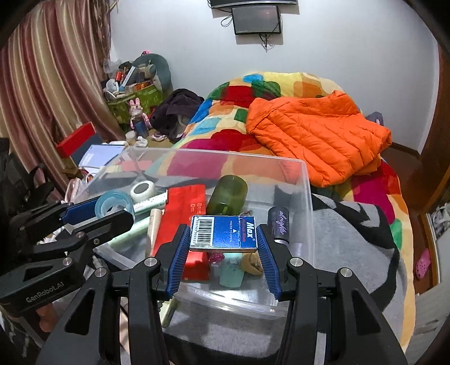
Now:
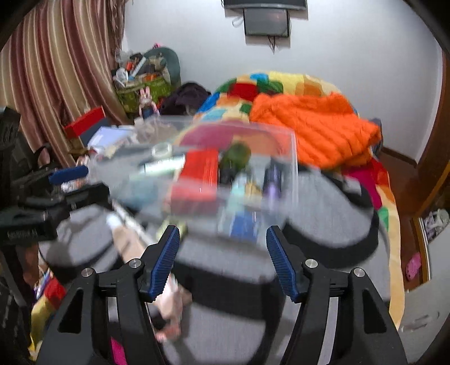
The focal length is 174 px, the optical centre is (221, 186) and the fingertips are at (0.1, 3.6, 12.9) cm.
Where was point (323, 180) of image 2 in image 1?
[339, 217]
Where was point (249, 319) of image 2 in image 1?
out of view
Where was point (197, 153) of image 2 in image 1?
[181, 189]
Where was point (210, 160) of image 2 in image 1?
[198, 201]
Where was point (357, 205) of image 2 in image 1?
[377, 243]
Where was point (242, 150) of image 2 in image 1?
[236, 184]
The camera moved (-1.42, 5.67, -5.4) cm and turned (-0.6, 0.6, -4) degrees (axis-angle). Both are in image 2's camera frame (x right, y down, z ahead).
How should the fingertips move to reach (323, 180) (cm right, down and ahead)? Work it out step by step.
In image 1: (339, 217)
Lens distortion: too large to triangulate
Estimated depth ≈ 23.6 cm
Right of the camera ≈ 15.9 cm
Down from the camera ≈ -0.9 cm
From the fingertips = (right, down, depth) − fingertips = (15.9, -0.9, 23.6) − (0.1, 3.6, 12.9) = (15.8, -4.5, 10.7) cm
If I closed now, would that point be between the fingertips? no
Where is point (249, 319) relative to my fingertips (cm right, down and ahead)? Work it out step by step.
In image 1: out of view, so can't triangulate
Estimated depth ≈ 12.0 cm
Right of the camera ≈ 2.6 cm
Down from the camera ≈ 11.9 cm
From the fingertips = (right, down, depth) − fingertips = (2.6, 11.9, 12.0) − (0.1, 3.6, 12.9) = (2.5, 8.3, -0.9) cm
If I closed now, would that point be between the fingertips? no
